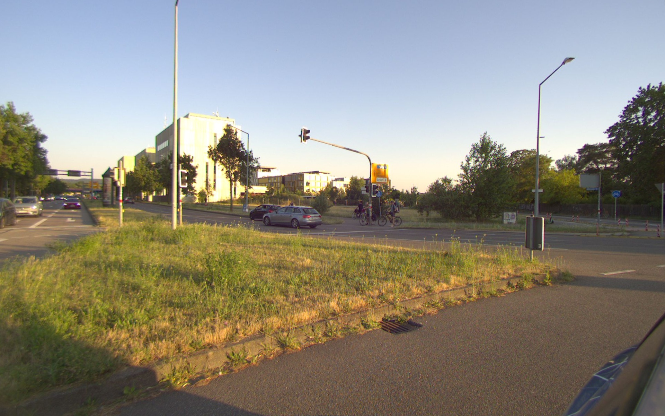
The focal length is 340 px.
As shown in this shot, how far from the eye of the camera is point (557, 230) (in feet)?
71.4

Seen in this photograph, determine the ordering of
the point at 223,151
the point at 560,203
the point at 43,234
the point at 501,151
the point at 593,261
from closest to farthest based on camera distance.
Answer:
1. the point at 593,261
2. the point at 43,234
3. the point at 501,151
4. the point at 223,151
5. the point at 560,203

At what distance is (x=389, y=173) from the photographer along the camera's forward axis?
2695 cm

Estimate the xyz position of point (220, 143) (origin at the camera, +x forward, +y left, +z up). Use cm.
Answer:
(4196, 1310, 714)

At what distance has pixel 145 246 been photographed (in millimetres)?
9366

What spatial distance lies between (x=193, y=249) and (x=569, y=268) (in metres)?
9.13

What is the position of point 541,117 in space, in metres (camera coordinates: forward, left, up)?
(23.04, -14.28, 5.57)

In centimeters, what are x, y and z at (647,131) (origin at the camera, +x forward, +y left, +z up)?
(4886, -4544, 985)

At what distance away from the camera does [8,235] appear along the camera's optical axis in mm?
14851

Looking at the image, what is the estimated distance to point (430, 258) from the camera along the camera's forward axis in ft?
25.8

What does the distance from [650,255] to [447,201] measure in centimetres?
1939

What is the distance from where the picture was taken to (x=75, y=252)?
26.5 ft

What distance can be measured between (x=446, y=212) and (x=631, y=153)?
43.1 metres

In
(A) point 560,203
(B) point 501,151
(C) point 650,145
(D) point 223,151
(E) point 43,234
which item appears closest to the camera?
(E) point 43,234

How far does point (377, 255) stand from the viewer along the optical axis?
7815 mm

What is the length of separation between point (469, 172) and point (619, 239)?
14.6 meters

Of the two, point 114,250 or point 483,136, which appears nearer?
point 114,250

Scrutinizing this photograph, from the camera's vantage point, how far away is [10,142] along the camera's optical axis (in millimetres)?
46685

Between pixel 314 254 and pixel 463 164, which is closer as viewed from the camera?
pixel 314 254

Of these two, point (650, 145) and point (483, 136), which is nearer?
point (483, 136)

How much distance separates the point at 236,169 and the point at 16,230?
86.6ft

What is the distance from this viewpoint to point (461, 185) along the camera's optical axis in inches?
1222

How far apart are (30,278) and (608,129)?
242 feet
